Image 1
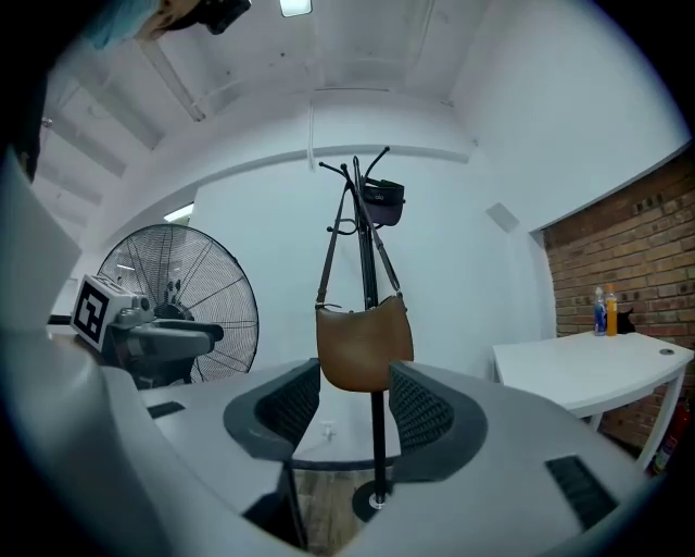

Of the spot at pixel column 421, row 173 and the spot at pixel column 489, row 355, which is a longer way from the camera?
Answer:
the spot at pixel column 421, row 173
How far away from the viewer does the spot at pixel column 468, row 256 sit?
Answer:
~0.916 metres
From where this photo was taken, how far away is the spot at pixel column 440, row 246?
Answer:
~0.923 metres
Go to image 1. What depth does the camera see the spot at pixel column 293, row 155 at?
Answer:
~0.978 metres
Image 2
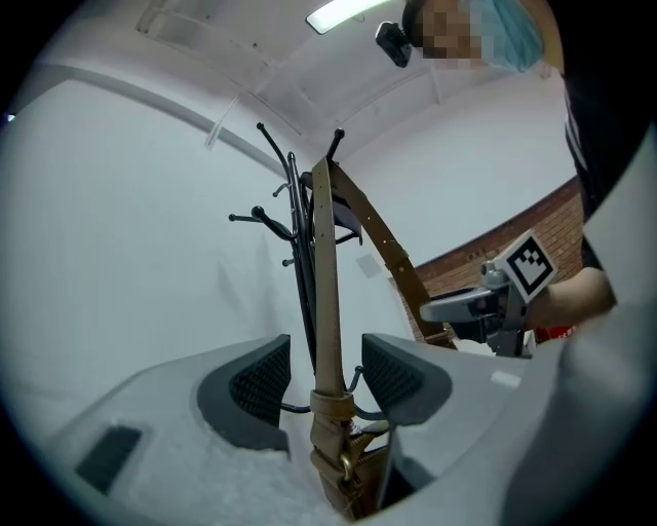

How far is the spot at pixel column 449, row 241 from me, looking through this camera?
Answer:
~1.118 metres
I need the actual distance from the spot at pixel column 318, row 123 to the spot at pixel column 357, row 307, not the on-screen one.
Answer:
~2.046 metres
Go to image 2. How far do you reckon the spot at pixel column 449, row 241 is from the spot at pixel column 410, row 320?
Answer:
~0.784 metres
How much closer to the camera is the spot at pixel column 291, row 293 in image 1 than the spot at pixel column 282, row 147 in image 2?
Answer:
0.168 metres
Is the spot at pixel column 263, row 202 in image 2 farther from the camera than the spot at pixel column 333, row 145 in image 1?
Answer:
nope
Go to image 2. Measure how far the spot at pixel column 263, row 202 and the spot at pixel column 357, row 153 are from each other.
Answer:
~1.798 metres
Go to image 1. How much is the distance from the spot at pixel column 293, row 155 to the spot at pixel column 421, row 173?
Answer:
~0.921 metres
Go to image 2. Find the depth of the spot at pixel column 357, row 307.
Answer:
~1.041 metres
